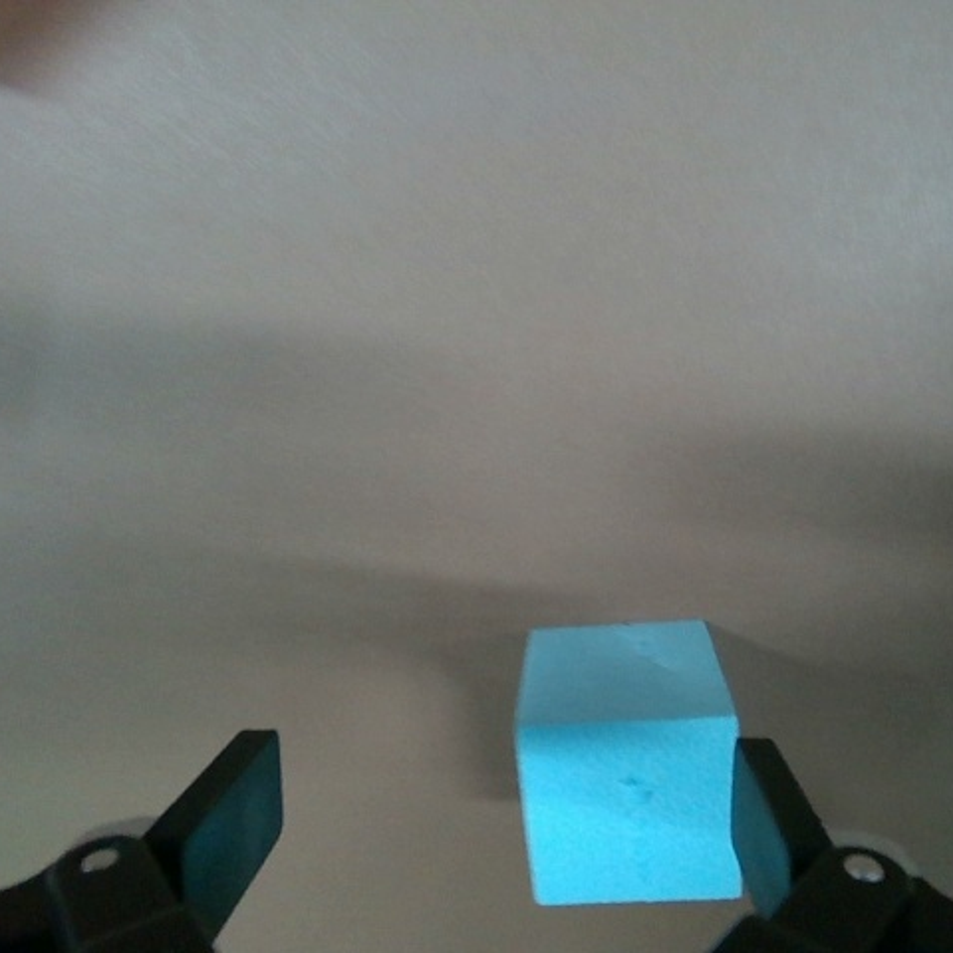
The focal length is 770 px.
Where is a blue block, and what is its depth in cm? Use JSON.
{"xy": [626, 725], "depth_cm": 20.1}
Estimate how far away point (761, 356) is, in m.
0.23
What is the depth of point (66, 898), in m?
0.10
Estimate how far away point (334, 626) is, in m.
0.27
